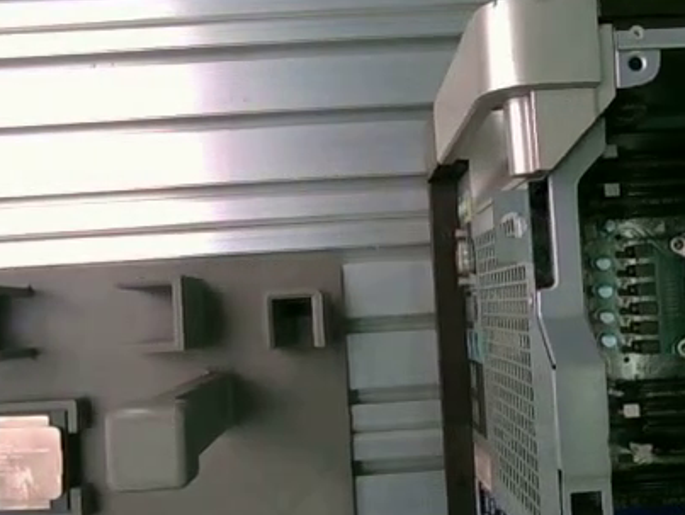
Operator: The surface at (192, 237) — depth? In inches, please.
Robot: about 15.1 inches
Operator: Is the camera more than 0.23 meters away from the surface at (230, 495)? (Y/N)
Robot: Y
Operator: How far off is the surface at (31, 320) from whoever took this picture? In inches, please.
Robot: about 14.8 inches
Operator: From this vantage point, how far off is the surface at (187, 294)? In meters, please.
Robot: about 0.347 meters
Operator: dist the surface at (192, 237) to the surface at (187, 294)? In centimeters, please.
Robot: about 4.7 centimeters
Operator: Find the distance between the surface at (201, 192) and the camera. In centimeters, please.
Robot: about 38.5 centimeters
